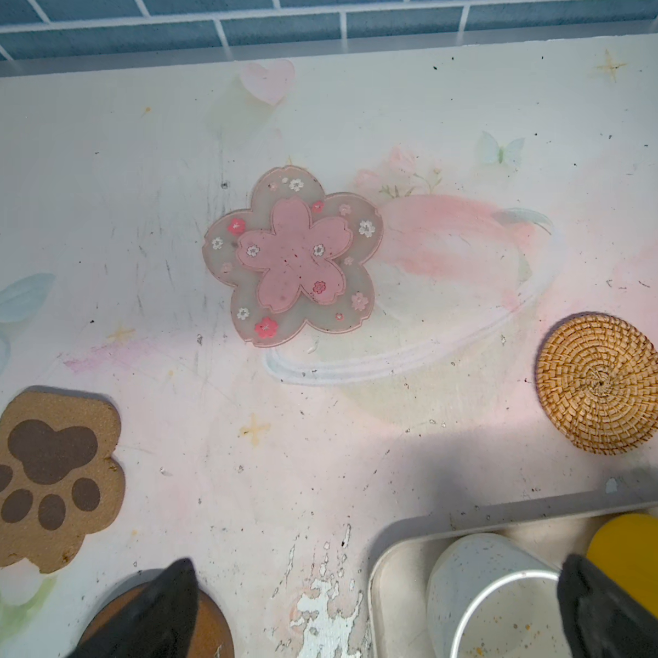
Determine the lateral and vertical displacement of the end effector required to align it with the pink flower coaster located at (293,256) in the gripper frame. left 74mm, then up 10mm
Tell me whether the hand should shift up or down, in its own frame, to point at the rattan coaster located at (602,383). down
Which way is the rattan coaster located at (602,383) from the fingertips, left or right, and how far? right 184mm
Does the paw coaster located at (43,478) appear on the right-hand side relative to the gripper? no
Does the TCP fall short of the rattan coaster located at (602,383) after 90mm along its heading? yes
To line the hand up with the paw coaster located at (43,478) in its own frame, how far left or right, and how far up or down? left 255mm, then down 121mm
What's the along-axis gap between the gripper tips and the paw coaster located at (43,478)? about 146mm
